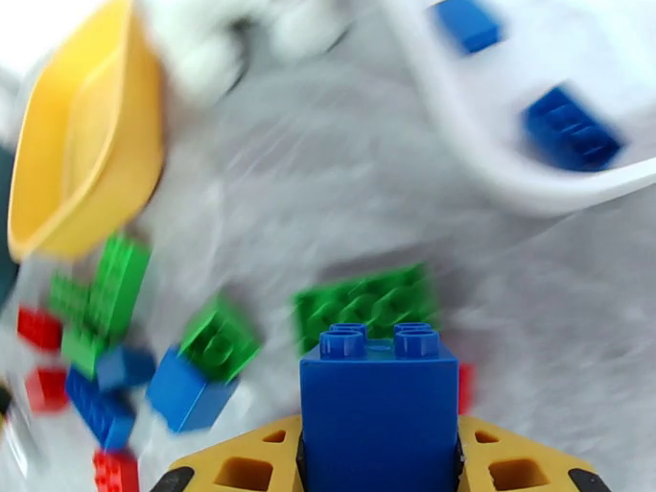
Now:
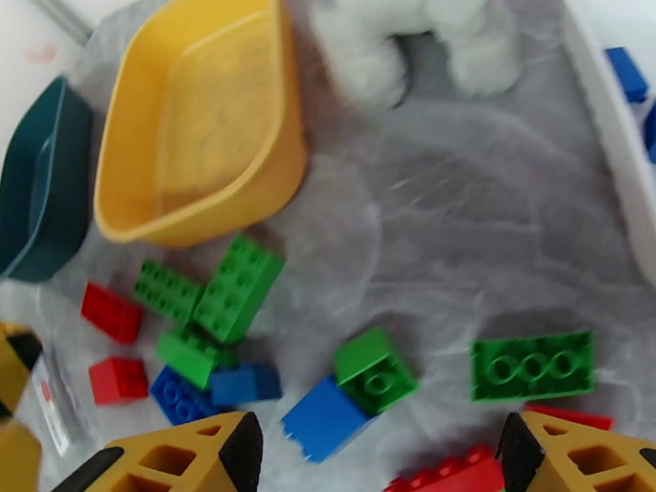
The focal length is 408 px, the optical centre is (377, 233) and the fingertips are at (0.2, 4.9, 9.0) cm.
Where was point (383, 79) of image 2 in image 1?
[214, 64]
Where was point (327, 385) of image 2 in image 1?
[170, 357]
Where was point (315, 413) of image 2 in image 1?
[166, 385]
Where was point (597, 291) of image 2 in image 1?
[443, 222]
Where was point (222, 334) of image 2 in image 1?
[105, 326]
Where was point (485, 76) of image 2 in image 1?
[303, 39]
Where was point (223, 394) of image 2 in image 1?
[105, 381]
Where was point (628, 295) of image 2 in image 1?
[483, 221]
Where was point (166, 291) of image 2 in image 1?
[70, 297]
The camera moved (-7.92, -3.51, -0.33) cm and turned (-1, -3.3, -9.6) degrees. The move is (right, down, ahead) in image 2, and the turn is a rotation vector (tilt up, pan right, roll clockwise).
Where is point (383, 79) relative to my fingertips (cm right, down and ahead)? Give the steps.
Match in image 1: (214, 64)
Lens distortion: too large to triangulate
Depth by eye: about 24.7 cm
Right of the camera: about 0.4 cm
Down from the camera: about -9.9 cm
From the fingertips = (right, down, depth) - fingertips = (0.4, -9.9, 24.7) - (0.2, 4.9, 9.0) = (0.2, -14.8, 15.7) cm
Between the fingers? no
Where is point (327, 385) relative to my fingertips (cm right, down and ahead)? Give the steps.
Match in image 1: (170, 357)
Lens distortion: too large to triangulate
Depth by eye: about 19.3 cm
Right of the camera: about -2.5 cm
Down from the camera: about 7.6 cm
From the fingertips = (right, down, depth) - fingertips = (-2.5, 7.6, 19.3) - (0.2, 4.9, 9.0) = (-2.7, 2.7, 10.3) cm
Between the fingers? no
